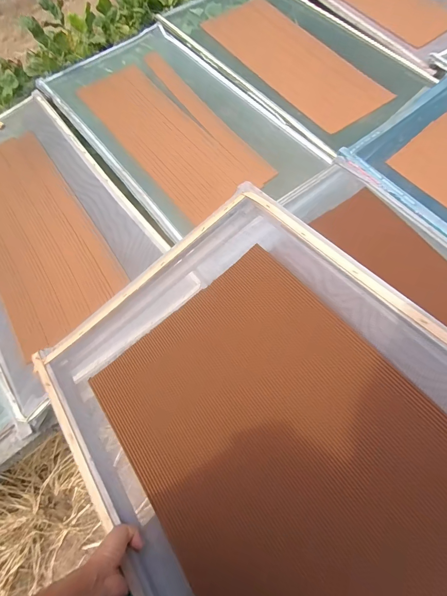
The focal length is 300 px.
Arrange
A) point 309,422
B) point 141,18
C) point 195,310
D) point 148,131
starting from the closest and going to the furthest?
1. point 309,422
2. point 195,310
3. point 148,131
4. point 141,18

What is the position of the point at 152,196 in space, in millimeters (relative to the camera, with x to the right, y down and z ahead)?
(-266, -378, 1134)

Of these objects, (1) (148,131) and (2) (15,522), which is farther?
(1) (148,131)

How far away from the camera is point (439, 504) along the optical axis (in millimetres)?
400

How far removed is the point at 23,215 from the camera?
1139 millimetres

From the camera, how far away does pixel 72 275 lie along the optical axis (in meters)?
1.049

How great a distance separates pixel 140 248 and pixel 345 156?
0.794m

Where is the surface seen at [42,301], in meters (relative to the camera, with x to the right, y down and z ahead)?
(-0.601, 0.013, 1.009)

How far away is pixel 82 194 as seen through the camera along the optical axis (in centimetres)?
112.9

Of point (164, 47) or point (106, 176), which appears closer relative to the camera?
point (106, 176)

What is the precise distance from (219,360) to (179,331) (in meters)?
0.104

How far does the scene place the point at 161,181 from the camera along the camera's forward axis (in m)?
1.179

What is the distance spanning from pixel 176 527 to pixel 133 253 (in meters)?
0.785

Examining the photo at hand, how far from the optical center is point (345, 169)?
3.512 feet

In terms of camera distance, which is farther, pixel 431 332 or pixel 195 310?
pixel 195 310

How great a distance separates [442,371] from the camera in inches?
19.61

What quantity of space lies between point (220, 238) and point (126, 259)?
1.453 ft

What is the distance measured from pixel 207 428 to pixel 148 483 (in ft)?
0.439

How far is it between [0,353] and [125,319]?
0.507 meters

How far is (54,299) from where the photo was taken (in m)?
1.009

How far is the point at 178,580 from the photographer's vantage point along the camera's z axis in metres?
0.464

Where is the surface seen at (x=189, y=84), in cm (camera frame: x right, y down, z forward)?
(-15.3, -96.7, 137.7)

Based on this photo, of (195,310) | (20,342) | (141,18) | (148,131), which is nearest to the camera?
(195,310)
